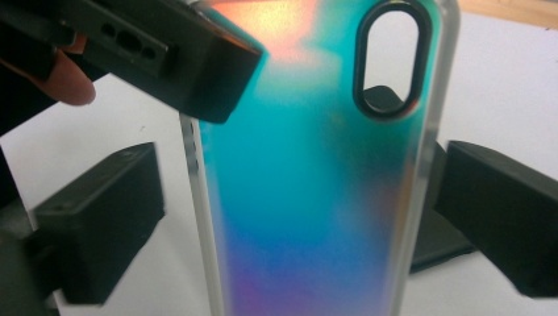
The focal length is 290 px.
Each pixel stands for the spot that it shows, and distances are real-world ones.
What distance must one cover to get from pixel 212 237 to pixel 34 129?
37.3 cm

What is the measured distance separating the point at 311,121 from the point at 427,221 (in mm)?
150

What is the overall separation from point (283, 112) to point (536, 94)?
11.18 inches

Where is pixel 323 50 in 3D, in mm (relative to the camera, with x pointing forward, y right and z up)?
(71, 11, 26)

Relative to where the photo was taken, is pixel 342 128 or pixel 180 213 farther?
pixel 180 213

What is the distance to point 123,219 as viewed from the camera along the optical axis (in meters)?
0.07

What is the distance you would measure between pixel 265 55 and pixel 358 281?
0.09 metres

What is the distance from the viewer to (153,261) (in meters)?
0.22

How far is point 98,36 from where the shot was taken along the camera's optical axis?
0.222 feet

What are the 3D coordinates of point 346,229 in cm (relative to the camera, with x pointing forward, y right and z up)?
(9.4, 2.2, -2.4)

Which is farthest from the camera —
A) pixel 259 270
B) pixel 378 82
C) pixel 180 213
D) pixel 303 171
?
pixel 378 82

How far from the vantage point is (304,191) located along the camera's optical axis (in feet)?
0.29

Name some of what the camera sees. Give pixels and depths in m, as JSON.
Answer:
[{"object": "case", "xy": [309, 198], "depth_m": 0.090}]

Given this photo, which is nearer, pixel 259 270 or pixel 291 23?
pixel 291 23

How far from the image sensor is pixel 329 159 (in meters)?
0.08

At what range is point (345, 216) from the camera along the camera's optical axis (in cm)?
9.2

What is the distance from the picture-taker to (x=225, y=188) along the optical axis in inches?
3.60

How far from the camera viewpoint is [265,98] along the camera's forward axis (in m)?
0.08
